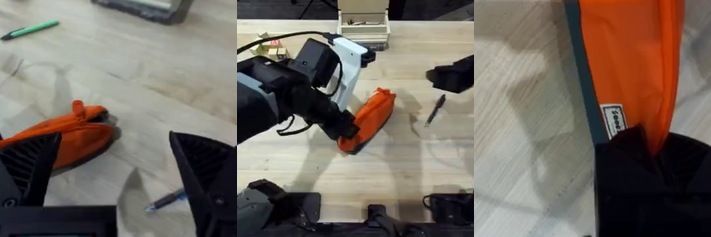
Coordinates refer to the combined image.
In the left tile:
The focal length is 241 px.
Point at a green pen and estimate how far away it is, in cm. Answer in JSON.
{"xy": [29, 30], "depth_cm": 54.3}
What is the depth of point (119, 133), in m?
0.423
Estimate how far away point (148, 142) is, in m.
0.405
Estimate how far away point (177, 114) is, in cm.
40.9
